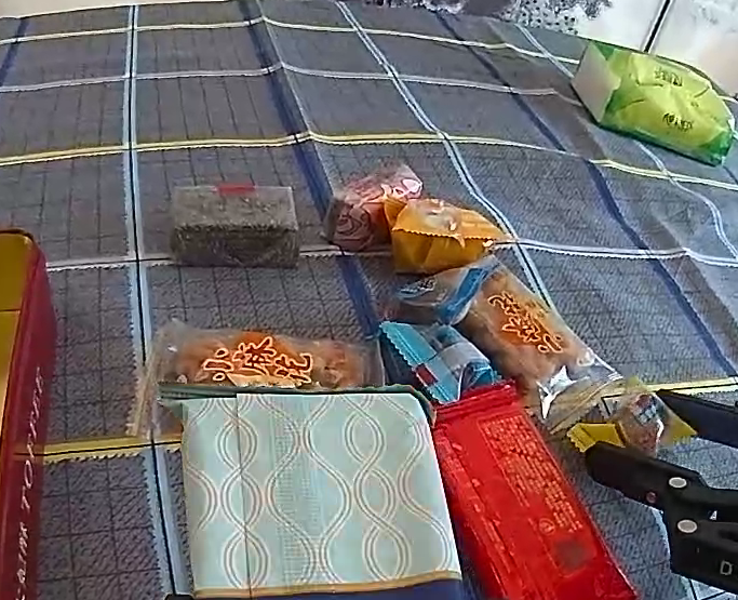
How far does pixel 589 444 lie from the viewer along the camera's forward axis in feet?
0.89

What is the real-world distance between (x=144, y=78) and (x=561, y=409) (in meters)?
0.38

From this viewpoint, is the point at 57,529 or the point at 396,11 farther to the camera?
the point at 396,11

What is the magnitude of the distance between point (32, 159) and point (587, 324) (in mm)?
338

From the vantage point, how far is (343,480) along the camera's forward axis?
0.12 meters

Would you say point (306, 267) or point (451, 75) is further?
point (451, 75)

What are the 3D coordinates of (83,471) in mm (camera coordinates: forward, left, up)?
(229, 108, -61)

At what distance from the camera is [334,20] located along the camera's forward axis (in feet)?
2.00

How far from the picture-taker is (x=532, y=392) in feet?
0.95

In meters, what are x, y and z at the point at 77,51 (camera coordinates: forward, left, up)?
(0.489, 0.233, 0.217)

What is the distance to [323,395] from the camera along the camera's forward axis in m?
0.13

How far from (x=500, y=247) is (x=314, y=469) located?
280 mm

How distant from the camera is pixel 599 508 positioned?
0.861ft

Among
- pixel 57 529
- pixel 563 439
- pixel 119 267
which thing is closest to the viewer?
pixel 57 529

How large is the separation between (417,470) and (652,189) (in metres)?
0.43

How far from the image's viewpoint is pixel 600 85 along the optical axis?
547 mm

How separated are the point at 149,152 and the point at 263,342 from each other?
0.622 ft

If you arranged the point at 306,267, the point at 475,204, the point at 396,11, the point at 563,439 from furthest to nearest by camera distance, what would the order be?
the point at 396,11 > the point at 475,204 > the point at 306,267 > the point at 563,439

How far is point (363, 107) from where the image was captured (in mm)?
473

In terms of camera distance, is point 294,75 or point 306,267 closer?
point 306,267

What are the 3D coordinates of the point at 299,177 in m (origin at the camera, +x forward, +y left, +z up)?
(0.391, 0.040, 0.073)

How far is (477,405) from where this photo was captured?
27.1 cm

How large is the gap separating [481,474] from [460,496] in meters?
0.01
